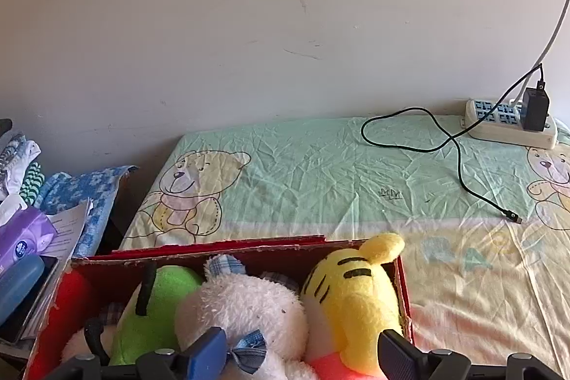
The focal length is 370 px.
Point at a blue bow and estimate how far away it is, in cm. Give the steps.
Location: (250, 343)
Edge pixels: (237, 365), (265, 340)
Apparent size = sqrt((265 - 237)^2 + (365 - 340)^2) = 38 px
Physical size: about 2.0 cm
Distance = focal length * physical size / apparent size = 370 * 2.0 / 38 = 19.5 cm
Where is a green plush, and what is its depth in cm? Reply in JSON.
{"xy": [142, 319], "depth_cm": 23.2}
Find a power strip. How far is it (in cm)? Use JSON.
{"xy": [509, 123], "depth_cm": 52.1}
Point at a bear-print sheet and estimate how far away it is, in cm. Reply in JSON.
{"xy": [450, 245], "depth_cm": 41.4}
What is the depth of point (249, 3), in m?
0.493
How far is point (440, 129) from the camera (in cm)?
57.9
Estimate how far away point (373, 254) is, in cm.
22.9
